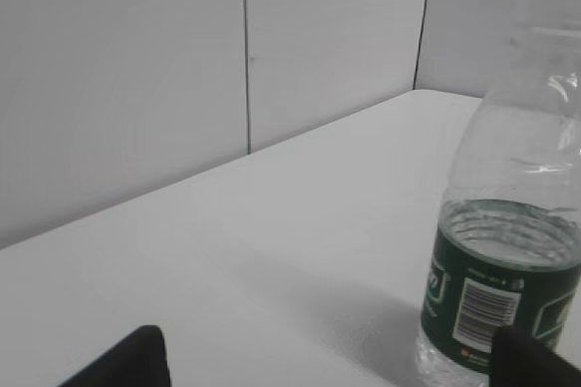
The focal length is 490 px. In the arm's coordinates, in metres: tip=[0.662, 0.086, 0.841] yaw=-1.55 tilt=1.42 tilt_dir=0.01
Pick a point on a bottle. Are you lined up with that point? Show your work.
Bottle: at (513, 244)
Where the gripper would land if lowered vertically: below the image
Gap right in the image ≈ 0.077 m
Gap up in the image ≈ 0.081 m
Image right, in the arm's axes = (cos(yaw), sin(yaw)) = (cos(-1.55), sin(-1.55)) = (0.021, -1.000)
Image up, in the arm's axes = (-sin(yaw), cos(yaw)) = (1.000, 0.021)
Move = gap right × image right + gap up × image up = 0.077 × (0.021, -1.000) + 0.081 × (1.000, 0.021) = (0.083, -0.075) m
New position = tip + move = (0.662, 0.086) + (0.083, -0.075) = (0.745, 0.011) m
Distance to move = √(0.083² + (-0.075)²) = 0.112 m
Lined up (within 0.02 m)? 0.112 ≥ 0.02, so no
